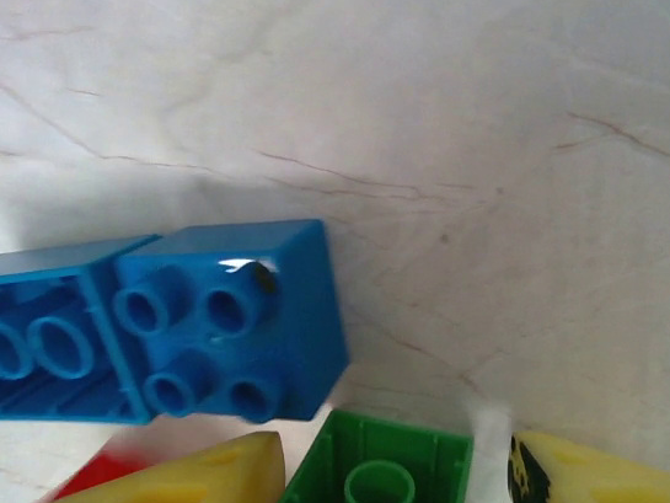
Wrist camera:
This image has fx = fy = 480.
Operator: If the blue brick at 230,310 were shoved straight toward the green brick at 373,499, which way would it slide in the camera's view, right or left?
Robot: right
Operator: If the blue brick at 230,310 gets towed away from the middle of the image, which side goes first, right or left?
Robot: left
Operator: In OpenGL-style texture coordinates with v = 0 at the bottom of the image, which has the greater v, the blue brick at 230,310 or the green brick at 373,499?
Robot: the blue brick
